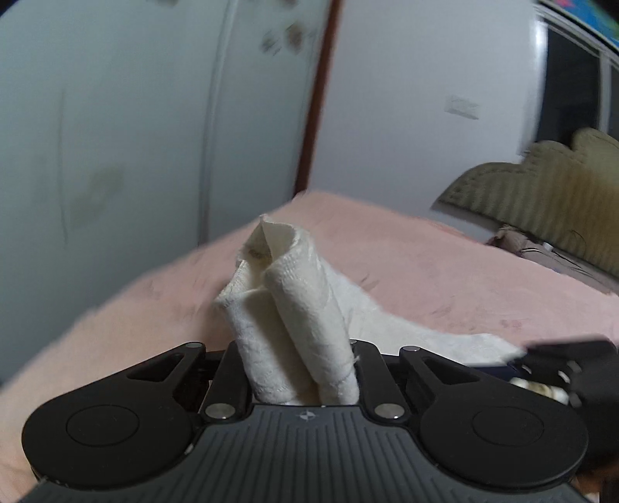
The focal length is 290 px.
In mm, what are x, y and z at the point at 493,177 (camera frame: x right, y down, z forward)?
(963, -429, 1238)

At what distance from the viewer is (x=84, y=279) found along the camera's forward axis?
0.565 metres

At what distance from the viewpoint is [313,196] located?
70.6cm

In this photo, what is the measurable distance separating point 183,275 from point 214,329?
0.329 feet

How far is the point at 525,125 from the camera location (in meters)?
1.098

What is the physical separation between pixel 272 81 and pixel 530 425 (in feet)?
4.276

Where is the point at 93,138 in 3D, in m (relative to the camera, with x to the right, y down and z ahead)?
(-0.477, -0.271, 0.478)

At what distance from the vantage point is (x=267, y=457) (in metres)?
0.049

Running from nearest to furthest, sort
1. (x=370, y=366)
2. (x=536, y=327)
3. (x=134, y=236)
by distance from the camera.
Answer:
(x=370, y=366)
(x=536, y=327)
(x=134, y=236)

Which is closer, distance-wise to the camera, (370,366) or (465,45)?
(370,366)

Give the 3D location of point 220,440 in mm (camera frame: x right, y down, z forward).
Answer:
(-19, 39, 53)

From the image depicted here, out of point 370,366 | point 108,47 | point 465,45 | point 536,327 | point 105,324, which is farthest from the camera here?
point 465,45

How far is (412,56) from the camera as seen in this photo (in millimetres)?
1213

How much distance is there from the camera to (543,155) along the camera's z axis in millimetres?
1068

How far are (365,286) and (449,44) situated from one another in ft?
5.089

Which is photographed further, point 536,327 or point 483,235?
point 483,235

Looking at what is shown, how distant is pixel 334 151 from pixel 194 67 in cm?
102.6

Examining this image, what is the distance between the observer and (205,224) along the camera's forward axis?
1002mm

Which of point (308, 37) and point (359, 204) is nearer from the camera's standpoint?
point (359, 204)

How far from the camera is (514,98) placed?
3.508 feet

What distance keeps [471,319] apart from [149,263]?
2.708ft

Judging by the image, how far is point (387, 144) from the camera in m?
1.446

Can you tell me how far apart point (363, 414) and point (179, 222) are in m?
0.920
